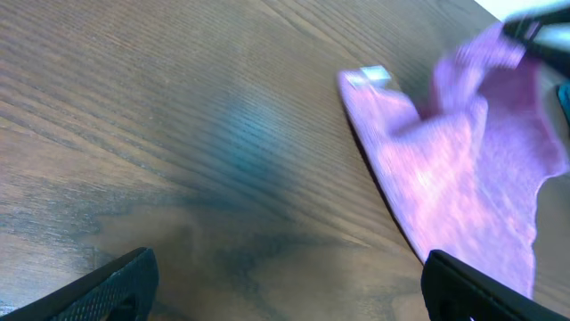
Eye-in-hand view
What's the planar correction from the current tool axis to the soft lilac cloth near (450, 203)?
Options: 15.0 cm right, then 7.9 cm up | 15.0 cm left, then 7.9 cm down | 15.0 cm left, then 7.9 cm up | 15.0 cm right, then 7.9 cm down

15.0 cm right, then 7.9 cm down

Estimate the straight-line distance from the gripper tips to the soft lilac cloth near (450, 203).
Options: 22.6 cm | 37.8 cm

22.6 cm

